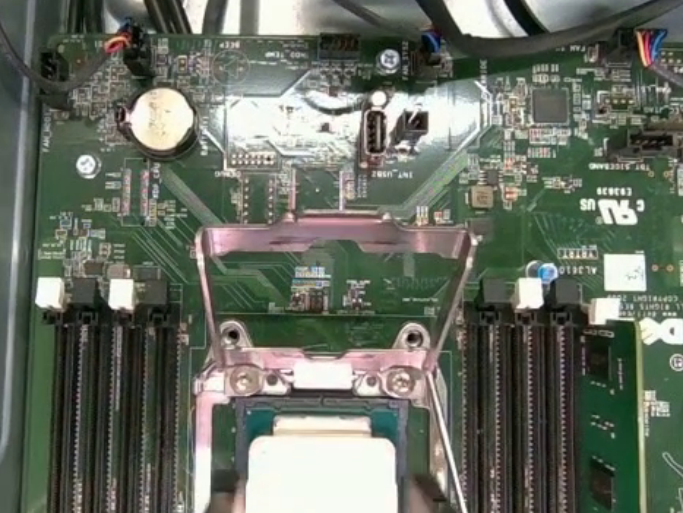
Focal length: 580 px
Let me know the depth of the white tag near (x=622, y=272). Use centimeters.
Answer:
~18.8 centimeters
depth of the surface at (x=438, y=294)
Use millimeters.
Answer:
~182 millimeters
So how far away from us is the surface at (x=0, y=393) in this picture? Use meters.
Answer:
~0.160 meters
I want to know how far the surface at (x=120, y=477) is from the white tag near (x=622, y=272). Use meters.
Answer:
~0.166 meters
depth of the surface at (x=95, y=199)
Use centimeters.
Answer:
~17.6 centimeters
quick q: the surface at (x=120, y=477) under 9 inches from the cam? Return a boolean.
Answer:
true
